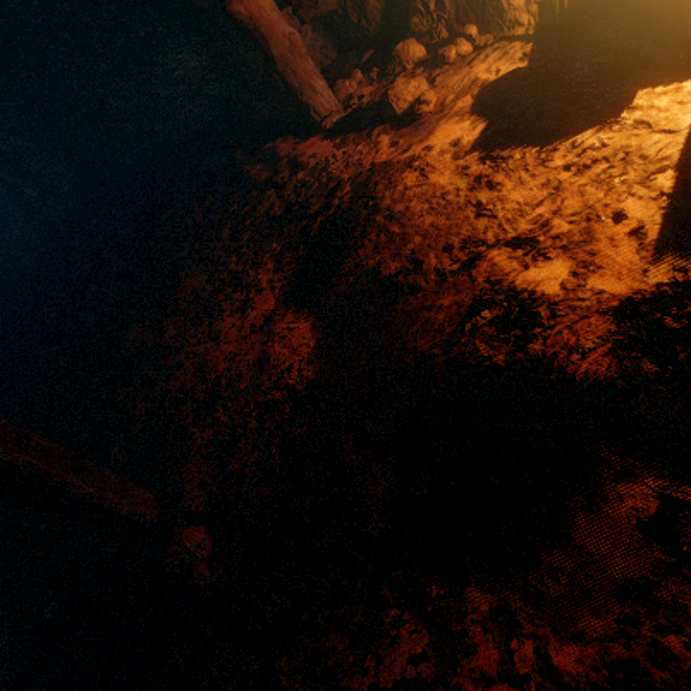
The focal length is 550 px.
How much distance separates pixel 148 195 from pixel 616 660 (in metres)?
6.53

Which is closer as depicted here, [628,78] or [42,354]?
[628,78]

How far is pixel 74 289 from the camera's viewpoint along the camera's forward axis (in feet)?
19.8

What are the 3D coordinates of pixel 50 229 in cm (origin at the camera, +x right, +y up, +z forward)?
(-419, 168, 797)

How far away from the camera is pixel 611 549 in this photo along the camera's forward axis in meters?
2.03

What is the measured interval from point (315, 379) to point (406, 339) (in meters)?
0.65

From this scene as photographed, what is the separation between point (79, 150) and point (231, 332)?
4.69 m

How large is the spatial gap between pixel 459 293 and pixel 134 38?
18.1 feet

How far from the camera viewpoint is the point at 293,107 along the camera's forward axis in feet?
19.7

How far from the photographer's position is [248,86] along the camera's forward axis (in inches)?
260

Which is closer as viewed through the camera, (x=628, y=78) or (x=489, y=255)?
(x=489, y=255)

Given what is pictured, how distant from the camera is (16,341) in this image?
20.6ft

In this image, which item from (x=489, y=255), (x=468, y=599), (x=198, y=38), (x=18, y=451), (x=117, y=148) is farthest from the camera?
(x=117, y=148)

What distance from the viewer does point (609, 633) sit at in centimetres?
194

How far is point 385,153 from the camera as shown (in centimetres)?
449

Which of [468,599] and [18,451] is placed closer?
[468,599]

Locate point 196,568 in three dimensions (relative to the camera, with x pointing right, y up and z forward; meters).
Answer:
(-0.75, -1.13, 2.92)

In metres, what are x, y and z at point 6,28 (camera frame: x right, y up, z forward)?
(-3.87, 3.65, 6.31)

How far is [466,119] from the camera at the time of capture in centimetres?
376

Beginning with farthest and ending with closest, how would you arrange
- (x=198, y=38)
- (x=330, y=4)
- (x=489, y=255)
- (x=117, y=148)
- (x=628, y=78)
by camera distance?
1. (x=117, y=148)
2. (x=198, y=38)
3. (x=330, y=4)
4. (x=628, y=78)
5. (x=489, y=255)

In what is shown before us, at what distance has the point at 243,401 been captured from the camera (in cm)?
361

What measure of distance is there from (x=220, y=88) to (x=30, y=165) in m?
3.41

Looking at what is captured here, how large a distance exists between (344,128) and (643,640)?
455 cm
